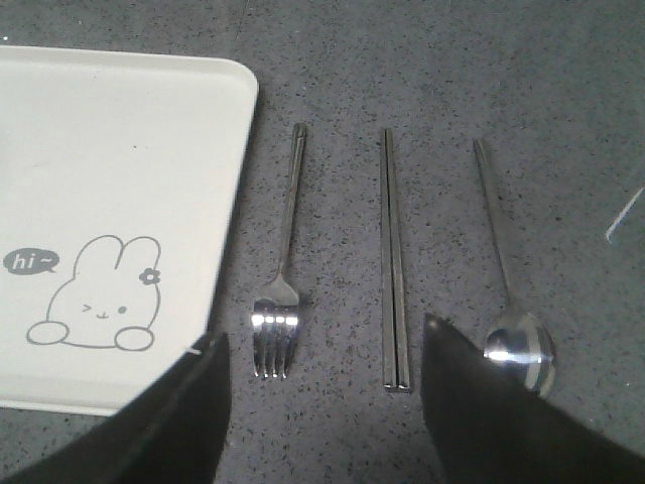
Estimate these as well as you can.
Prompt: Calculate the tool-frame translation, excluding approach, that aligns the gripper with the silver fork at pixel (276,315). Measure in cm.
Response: left 2.8cm, down 7.0cm

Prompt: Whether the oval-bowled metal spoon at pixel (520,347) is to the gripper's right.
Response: yep

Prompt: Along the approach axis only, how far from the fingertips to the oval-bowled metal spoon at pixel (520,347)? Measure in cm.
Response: about 13.1cm

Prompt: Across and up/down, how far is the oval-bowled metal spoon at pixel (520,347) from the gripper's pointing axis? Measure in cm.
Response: right 10.4cm, down 8.1cm

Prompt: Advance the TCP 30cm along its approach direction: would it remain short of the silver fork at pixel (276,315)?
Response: nope

